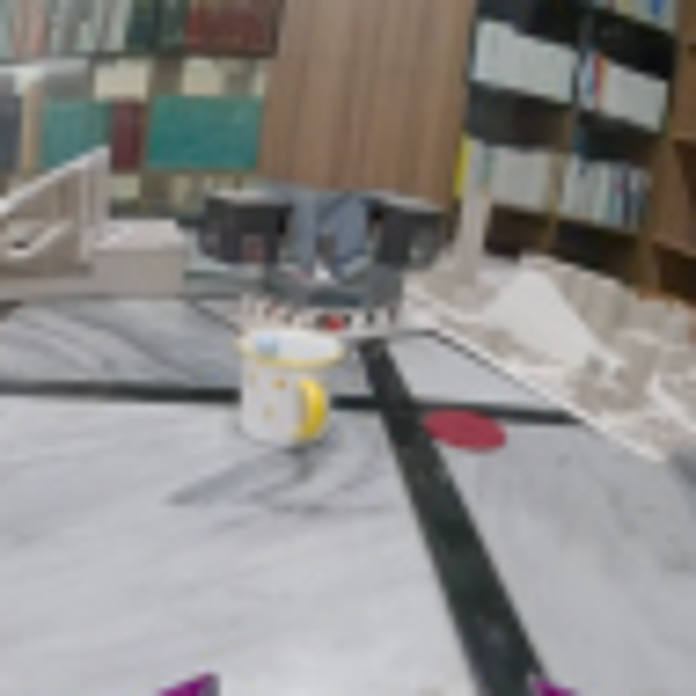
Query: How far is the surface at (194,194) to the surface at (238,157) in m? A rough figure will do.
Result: Taking depth into account, the surface at (194,194) and the surface at (238,157) are 0.2 meters apart.
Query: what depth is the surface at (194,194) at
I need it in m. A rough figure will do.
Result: The surface at (194,194) has a depth from the camera of 2.5 meters.
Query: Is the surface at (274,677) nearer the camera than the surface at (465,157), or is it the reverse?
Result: Depth-wise, of the surface at (274,677) and the surface at (465,157), the nearer is the surface at (274,677).
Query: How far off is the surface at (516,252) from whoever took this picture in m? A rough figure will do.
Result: Seen from the camera, the surface at (516,252) lies at a depth of 2.9 meters.
